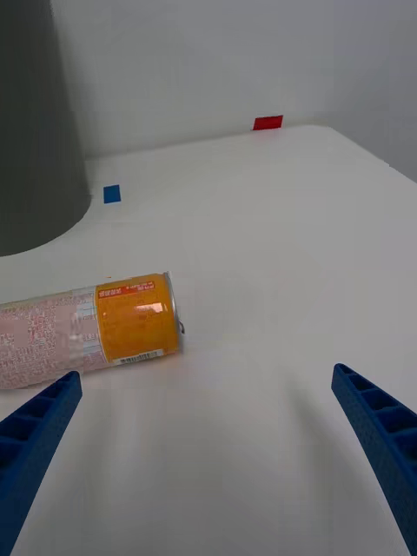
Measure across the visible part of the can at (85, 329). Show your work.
Physical size ≈ 5.0 cm
Endpoints: (77, 290), (94, 370)
Size in the image = √((94 − 77)² + (370 − 290)²) = 82 px
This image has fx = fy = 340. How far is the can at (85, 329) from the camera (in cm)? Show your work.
Depth = focal length × physical size ÷ size in the image = 340 × 5.0 ÷ 82 = 20.7 cm
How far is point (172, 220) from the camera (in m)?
0.35
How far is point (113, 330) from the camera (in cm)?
19.7
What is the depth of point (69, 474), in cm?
18.1
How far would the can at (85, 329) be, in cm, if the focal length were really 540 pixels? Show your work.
Depth = focal length × physical size ÷ size in the image = 540 × 5.0 ÷ 82 = 32.9 cm
